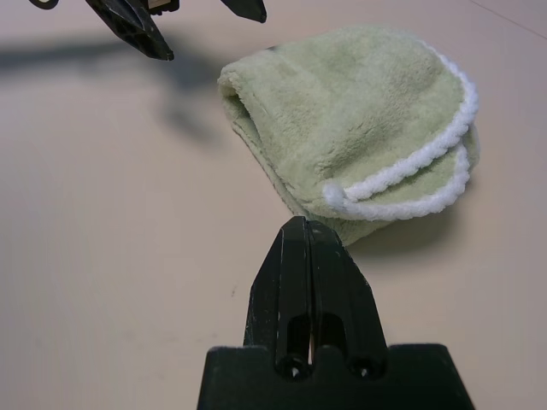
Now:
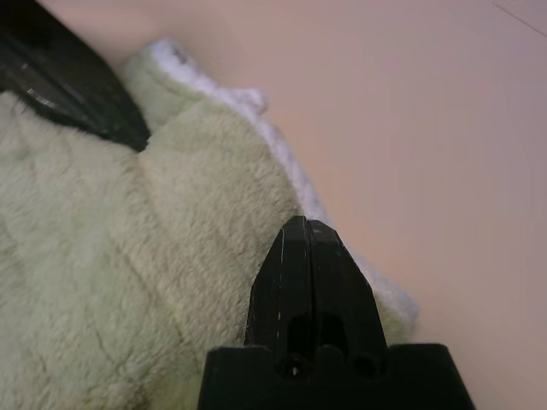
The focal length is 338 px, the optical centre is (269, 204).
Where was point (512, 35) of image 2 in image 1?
[534, 61]
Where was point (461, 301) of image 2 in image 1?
[485, 187]
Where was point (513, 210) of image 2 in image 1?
[522, 152]
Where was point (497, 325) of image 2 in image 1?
[506, 199]
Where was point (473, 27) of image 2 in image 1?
[505, 56]
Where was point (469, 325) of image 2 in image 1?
[489, 197]
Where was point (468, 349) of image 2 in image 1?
[488, 207]
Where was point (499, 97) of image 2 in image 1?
[520, 96]
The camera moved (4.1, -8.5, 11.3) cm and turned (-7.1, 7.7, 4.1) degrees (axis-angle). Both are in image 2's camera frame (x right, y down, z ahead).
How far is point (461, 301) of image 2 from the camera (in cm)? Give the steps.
In image 1: (485, 187)
Lens distortion: small
Without the rotation = (485, 187) rotated by (7.1, -7.7, -4.1) degrees = (426, 134)
Shift in y = 134 − 301 = -167 px
Pixels from centre = 134 − 204 = -70 px
Depth = (focal length × move down − pixels from centre × move ahead) / shift = (338 × (-8.5) − (-70) × 11.3) / (-167) = (-2873 − (-791)) / (-167) = -2082 / (-167) = 12.5 cm
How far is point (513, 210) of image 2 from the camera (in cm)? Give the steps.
In image 1: (522, 152)
Lens distortion: small
Without the rotation = (522, 152) rotated by (7.1, -7.7, -4.1) degrees = (458, 99)
Shift in y = 99 − 210 = -111 px
Pixels from centre = 99 − 204 = -105 px
Depth = (focal length × move down − pixels from centre × move ahead) / shift = (338 × (-8.5) − (-105) × 11.3) / (-111) = (-2873 − (-1186.5)) / (-111) = -1686.5 / (-111) = 15.2 cm
